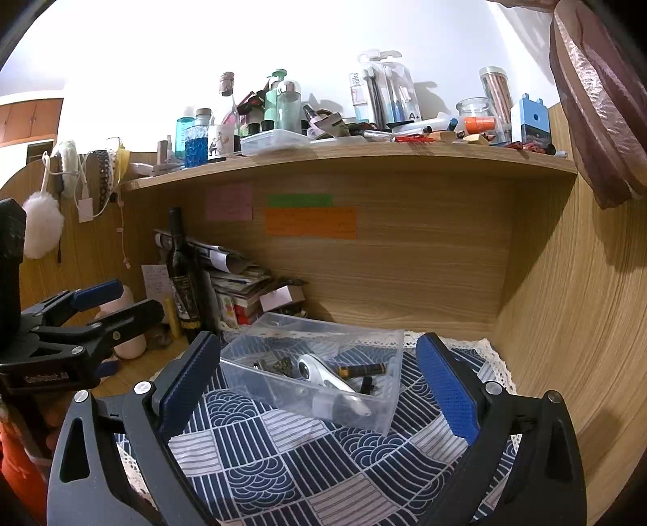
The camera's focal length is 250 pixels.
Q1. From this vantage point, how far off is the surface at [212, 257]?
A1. Roughly 46.4 centimeters.

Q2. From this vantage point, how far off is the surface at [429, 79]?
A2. Roughly 34.9 centimeters.

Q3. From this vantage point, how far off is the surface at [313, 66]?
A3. Roughly 41.2 centimeters.

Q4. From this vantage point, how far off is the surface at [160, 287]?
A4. Roughly 49.6 centimeters.

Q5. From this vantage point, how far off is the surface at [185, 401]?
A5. Roughly 7.1 centimeters.

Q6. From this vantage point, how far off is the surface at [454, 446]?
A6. Roughly 21.4 centimeters.

